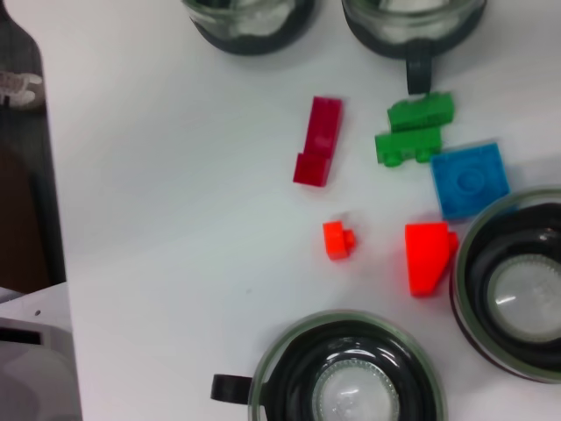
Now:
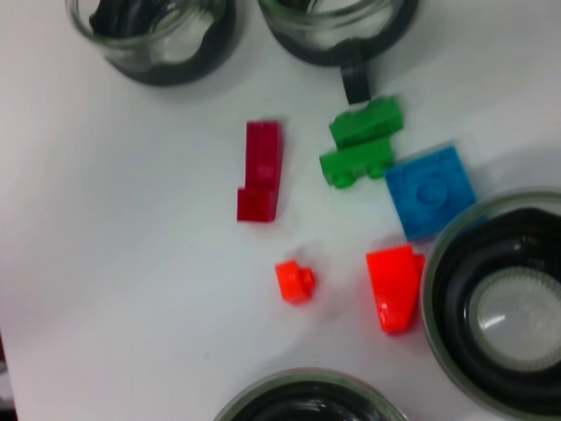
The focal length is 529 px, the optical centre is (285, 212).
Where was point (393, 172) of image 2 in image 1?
[439, 158]
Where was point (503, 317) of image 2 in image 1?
[515, 296]
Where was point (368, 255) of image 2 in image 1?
[407, 226]
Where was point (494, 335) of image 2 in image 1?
[506, 309]
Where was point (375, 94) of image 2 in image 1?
[433, 88]
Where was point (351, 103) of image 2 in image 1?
[410, 93]
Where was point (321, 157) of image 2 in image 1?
[376, 137]
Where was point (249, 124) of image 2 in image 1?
[315, 99]
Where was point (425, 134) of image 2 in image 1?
[472, 129]
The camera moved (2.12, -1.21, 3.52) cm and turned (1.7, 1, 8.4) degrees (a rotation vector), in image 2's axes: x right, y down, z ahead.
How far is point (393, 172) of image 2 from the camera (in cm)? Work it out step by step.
Match in image 1: (439, 158)
Lens distortion: small
With the camera's turn undone = (439, 158) rotated by (-1.7, -1, -8.4) degrees = (420, 153)
Parallax in x = 420 - 393 = 27 px
Pixels from centre = 420 - 285 = 135 px
Depth = (focal length * move right - pixels from centre * move ahead) / parallax = (529 * 2.12 - 135 * 3.52) / 27 = (1121.48 - 475.2) / 27 = 646.28 / 27 = 23.9 cm
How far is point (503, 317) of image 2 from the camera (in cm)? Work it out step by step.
Match in image 1: (515, 296)
Lens distortion: small
With the camera's turn undone = (515, 296) rotated by (-1.7, -1, -8.4) degrees = (516, 278)
Parallax in y = 278 - 317 = -39 px
Pixels from centre = 278 - 212 = 66 px
Depth = (focal length * move down - pixels from centre * move ahead) / parallax = (529 * (-1.21) - 66 * 3.52) / (-39) = (-640.09 - 232.32) / (-39) = -872.41 / (-39) = 22.4 cm
